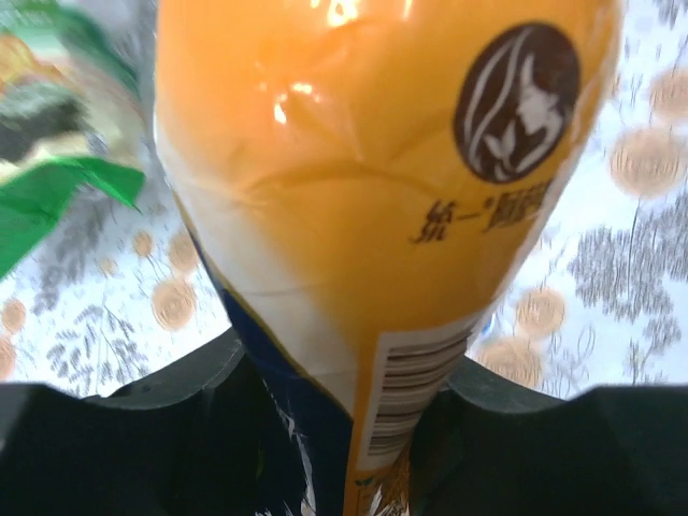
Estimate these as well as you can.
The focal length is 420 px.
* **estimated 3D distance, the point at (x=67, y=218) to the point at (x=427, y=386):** 37.2cm
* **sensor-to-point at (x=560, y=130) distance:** 4.7cm
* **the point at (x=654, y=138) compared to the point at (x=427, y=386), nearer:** The point at (x=427, y=386)
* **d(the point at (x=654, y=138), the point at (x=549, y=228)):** 7.7cm
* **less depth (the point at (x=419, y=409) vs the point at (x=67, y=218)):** The point at (x=419, y=409)
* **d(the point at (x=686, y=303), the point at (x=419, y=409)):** 24.3cm
